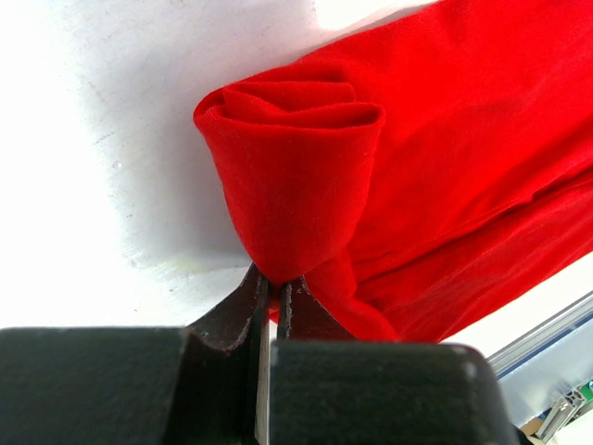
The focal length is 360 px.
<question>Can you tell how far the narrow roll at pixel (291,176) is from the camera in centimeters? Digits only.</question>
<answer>10.7</answer>
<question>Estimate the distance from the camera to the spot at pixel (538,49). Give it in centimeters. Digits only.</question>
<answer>14.0</answer>
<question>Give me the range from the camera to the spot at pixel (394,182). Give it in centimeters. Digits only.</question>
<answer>14.8</answer>
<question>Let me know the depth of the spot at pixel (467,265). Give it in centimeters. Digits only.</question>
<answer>20.4</answer>
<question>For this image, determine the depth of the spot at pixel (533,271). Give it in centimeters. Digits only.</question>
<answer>26.1</answer>
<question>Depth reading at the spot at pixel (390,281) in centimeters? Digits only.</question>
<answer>18.9</answer>
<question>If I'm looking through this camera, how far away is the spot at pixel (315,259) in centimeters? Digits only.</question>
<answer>13.0</answer>
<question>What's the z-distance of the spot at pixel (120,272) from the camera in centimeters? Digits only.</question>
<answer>13.3</answer>
